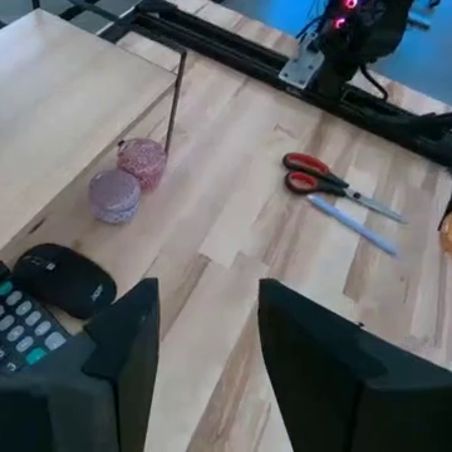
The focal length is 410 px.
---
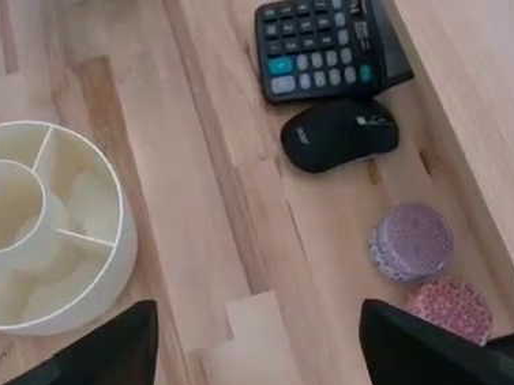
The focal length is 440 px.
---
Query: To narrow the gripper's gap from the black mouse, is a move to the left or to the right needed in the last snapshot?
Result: right
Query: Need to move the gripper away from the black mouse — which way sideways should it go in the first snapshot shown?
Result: right
